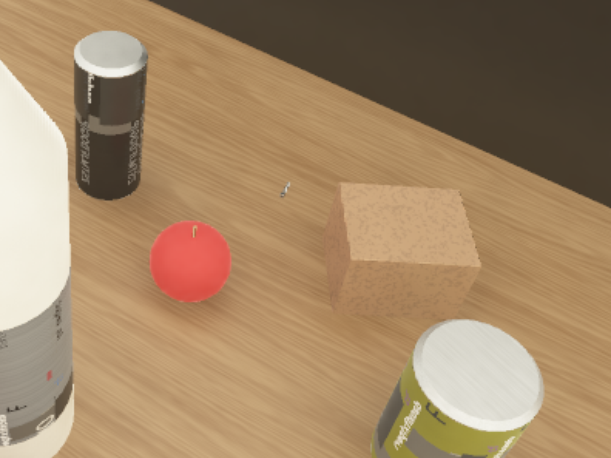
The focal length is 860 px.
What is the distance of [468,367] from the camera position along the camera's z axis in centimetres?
50.5

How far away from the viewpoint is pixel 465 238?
63.8cm

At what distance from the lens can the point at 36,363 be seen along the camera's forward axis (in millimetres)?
445

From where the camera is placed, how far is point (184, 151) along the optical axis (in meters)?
0.74

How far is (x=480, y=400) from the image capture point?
0.49 metres

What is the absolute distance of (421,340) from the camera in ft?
1.69

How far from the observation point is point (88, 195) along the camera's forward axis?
678mm

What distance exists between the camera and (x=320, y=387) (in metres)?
0.61

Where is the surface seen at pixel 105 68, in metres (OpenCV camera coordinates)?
(-0.139, -0.112, 0.587)

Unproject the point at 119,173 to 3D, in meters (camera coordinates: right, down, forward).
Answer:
(-0.145, -0.043, 0.661)

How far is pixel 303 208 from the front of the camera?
0.72 metres
